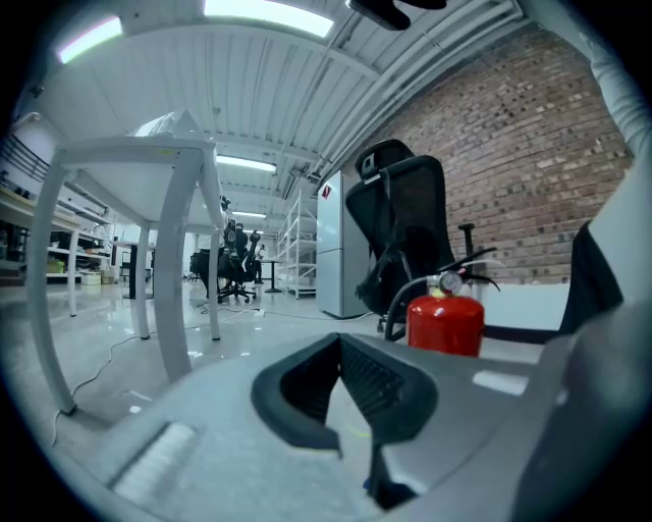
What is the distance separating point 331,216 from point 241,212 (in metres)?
3.881

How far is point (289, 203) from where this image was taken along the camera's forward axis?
409.4cm

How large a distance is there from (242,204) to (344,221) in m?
4.248

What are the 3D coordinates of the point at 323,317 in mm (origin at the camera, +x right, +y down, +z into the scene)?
(-86, 553, 1408)

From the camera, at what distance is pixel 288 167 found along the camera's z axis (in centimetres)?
305.0

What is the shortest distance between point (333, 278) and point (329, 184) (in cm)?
103.0

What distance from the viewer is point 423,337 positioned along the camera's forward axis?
0.183 metres

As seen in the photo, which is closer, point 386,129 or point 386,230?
point 386,230

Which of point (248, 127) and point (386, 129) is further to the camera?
point (248, 127)

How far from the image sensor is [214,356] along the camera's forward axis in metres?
0.601

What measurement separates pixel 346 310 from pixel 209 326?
1.163 meters

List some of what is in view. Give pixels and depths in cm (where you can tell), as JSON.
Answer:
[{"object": "black office chair", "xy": [402, 236], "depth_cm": 63.7}, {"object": "brick wall", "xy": [509, 164]}]

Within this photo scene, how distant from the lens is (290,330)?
1.066 meters

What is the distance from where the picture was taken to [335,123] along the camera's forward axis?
2.016 metres

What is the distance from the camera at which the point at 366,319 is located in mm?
1311

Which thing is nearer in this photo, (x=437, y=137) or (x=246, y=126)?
(x=437, y=137)

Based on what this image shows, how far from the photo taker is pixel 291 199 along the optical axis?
12.773ft

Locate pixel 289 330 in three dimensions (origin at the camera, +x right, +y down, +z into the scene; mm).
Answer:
(-320, 533, 1066)
